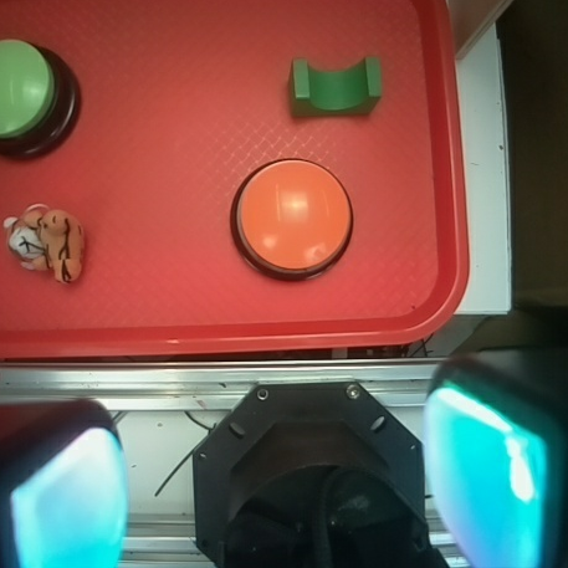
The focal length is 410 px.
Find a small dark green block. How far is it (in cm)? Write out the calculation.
Position in the image: (337, 83)
Opposite edges: (291, 88), (381, 86)
Size in the image = √((381 − 291)² + (88 − 86)²) = 90 px
Actual size ≈ 6.7 cm
Distance = focal length × actual size ÷ size in the image = 410 × 6.7 ÷ 90 = 30.5 cm
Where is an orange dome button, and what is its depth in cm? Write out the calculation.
Position in the image: (295, 215)
Opposite edges: (292, 159), (292, 280)
Size in the image = 280 − 159 = 121 px
Actual size ≈ 8.9 cm
Distance = focal length × actual size ÷ size in the image = 410 × 8.9 ÷ 121 = 30.2 cm
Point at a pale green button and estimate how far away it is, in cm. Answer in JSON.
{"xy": [9, 90], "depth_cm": 27.8}
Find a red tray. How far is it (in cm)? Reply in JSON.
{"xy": [184, 321], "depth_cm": 31.7}
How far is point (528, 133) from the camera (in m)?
0.32
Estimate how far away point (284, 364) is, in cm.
31.5
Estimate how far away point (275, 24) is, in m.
0.32
